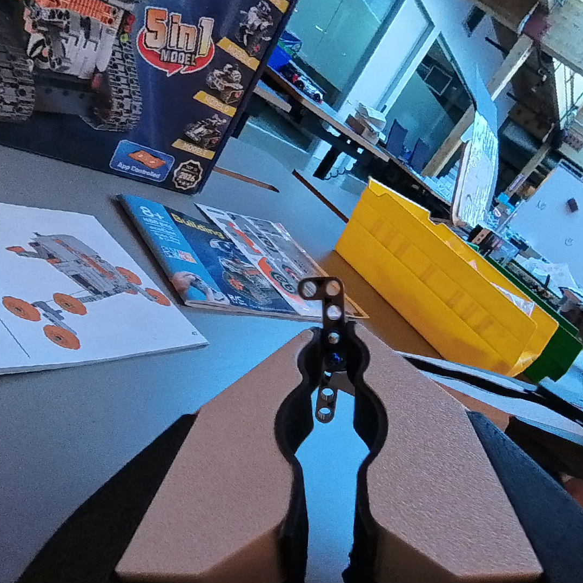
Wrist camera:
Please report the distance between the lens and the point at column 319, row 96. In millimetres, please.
2903 mm.

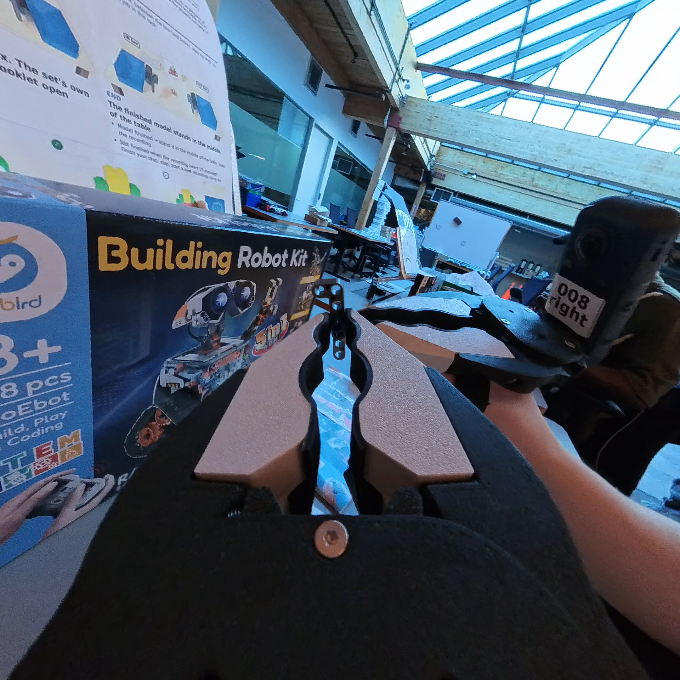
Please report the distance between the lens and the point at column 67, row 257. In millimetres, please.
134 mm.

